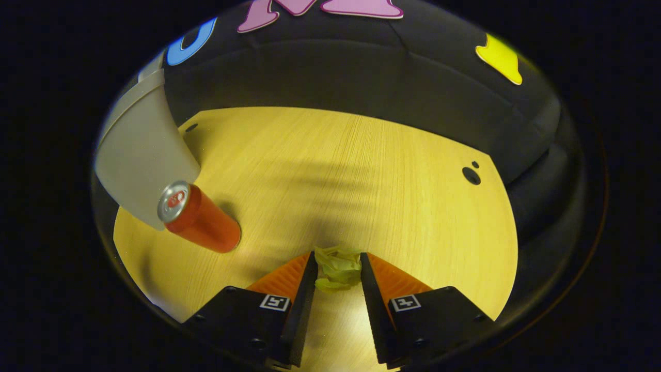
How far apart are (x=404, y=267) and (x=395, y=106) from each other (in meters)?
0.374

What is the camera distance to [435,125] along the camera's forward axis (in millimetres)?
332

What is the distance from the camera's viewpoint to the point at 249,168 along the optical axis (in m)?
0.263

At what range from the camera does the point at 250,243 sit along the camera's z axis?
0.183m

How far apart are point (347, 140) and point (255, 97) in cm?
32.7

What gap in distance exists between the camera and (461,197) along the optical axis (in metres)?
0.232

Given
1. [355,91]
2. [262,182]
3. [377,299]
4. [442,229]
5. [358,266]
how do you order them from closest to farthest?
[377,299], [358,266], [442,229], [262,182], [355,91]

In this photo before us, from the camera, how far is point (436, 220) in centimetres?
20.7

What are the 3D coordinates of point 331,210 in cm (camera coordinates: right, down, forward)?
(0.0, 2.9, 21.6)

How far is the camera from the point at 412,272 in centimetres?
16.3

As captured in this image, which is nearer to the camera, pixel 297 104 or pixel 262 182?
pixel 262 182

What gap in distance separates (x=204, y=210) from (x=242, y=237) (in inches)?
3.17

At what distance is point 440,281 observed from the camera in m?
0.151

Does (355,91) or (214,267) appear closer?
(214,267)

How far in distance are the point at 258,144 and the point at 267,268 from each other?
0.862 ft

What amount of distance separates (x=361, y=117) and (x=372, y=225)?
0.311m

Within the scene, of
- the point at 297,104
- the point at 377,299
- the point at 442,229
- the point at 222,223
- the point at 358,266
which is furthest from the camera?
the point at 297,104

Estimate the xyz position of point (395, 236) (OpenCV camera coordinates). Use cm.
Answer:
(8.1, 6.6, 19.4)

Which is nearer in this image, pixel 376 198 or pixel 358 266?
pixel 358 266

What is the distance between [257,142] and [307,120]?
0.439 feet

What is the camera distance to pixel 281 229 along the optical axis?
0.650 ft

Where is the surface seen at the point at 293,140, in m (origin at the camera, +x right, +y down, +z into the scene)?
(-0.076, -0.113, 0.307)

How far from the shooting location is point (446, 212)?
21.4 cm
